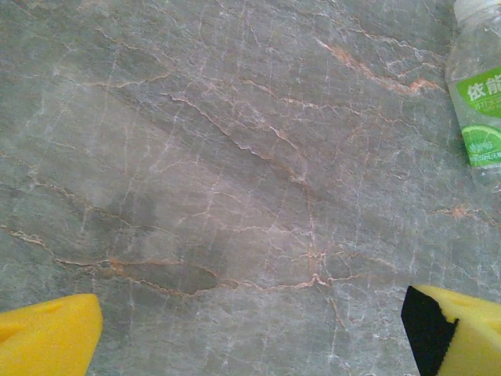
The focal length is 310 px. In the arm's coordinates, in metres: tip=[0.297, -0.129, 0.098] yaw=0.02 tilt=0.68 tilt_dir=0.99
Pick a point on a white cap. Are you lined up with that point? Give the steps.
White cap: at (462, 13)
Spot straight below the gripper: (187, 264)
Offset right in the image ≈ 0.217 m
Offset up in the image ≈ 0.190 m
Image right, in the arm's axes = (cos(yaw), sin(yaw)) = (cos(0.02), sin(0.02)) = (1.000, 0.020)
Image up, in the arm's axes = (-sin(yaw), cos(yaw)) = (-0.020, 1.000)
Move = offset right × image right + offset up × image up = 0.217 × (1.000, 0.020) + 0.190 × (-0.020, 1.000) = (0.213, 0.194) m
New position = tip + move = (0.297, -0.129) + (0.213, 0.194) = (0.510, 0.065) m
Distance to move = √(0.213² + 0.194²) = 0.288 m
Lined up (within 0.02 m)? 0.288 ≥ 0.02, so no
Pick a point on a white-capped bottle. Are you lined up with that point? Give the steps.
White-capped bottle: at (473, 63)
Spot straight below the gripper: (187, 264)
Offset right in the image ≈ 0.219 m
Offset up in the image ≈ 0.146 m
Image right, in the arm's axes = (cos(yaw), sin(yaw)) = (cos(0.02), sin(0.02)) = (1.000, 0.020)
Image up, in the arm's axes = (-sin(yaw), cos(yaw)) = (-0.020, 1.000)
Move = offset right × image right + offset up × image up = 0.219 × (1.000, 0.020) + 0.146 × (-0.020, 1.000) = (0.216, 0.150) m
New position = tip + move = (0.297, -0.129) + (0.216, 0.150) = (0.513, 0.021) m
Distance to move = √(0.216² + 0.150²) = 0.263 m
Lined up (within 0.02 m)? 0.263 ≥ 0.02, so no
